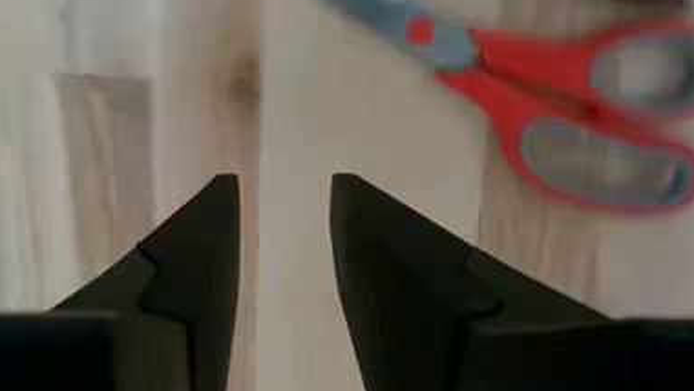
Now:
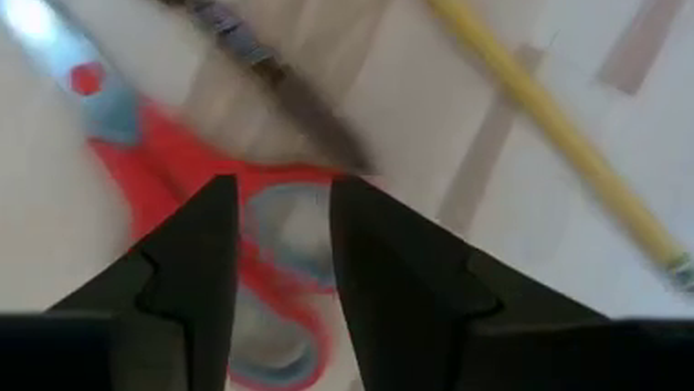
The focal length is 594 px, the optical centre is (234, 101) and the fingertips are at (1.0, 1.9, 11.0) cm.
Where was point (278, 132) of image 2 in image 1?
[586, 7]
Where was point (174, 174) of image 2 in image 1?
[516, 73]
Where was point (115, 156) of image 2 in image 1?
[462, 80]
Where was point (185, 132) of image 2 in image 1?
[510, 37]
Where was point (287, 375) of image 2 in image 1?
[673, 195]
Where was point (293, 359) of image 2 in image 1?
[667, 182]
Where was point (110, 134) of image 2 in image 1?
[452, 65]
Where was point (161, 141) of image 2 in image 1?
[494, 53]
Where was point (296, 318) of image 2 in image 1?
[662, 145]
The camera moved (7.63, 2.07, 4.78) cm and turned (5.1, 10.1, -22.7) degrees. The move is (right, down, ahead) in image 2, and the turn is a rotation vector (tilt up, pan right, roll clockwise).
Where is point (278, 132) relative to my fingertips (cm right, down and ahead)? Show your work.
Match in image 1: (586, 7)
Lens distortion: small
Without the rotation = (586, 7) rotated by (-5.1, -10.1, 22.7) degrees = (457, 176)
Parallax in x = 457 − 278 = 179 px
Pixels from centre = 457 − 234 = 223 px
Depth = (focal length × move right − pixels from centre × move ahead) ÷ parallax = (594 × 7.63 − 223 × 4.78) ÷ 179 = (4532.22 − 1065.94) ÷ 179 = 3466.28 ÷ 179 = 19.4 cm
Right of the camera = (x − centre x) × depth ÷ focal length = (278 − 234) × 19.4 ÷ 594 = 1.4 cm
Down from the camera = (y − centre y) × depth ÷ focal length = (132 − 101) × 19.4 ÷ 594 = 1.0 cm
Offset = (right, down, depth) − fingertips = (1.4, 1.0, 19.4) − (1.0, 1.9, 11.0) = (0.4, -0.9, 8.4) cm
Is that point where the fingertips would close? no
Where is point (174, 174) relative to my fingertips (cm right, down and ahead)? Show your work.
Match in image 1: (516, 73)
Lens distortion: small
Without the rotation = (516, 73) rotated by (-5.1, -10.1, 22.7) degrees = (380, 210)
Parallax in x = 380 − 174 = 206 px
Pixels from centre = 380 − 234 = 146 px
Depth = (focal length × move right − pixels from centre × move ahead) ÷ parallax = (594 × 7.63 − 146 × 4.78) ÷ 206 = (4532.22 − 697.88) ÷ 206 = 3834.34 ÷ 206 = 18.6 cm
Right of the camera = (x − centre x) × depth ÷ focal length = (174 − 234) × 18.6 ÷ 594 = -1.9 cm
Down from the camera = (y − centre y) × depth ÷ focal length = (174 − 101) × 18.6 ÷ 594 = 2.3 cm
Offset = (right, down, depth) − fingertips = (-1.9, 2.3, 18.6) − (1.0, 1.9, 11.0) = (-2.9, 0.4, 7.6) cm
Is that point where the fingertips would close? no
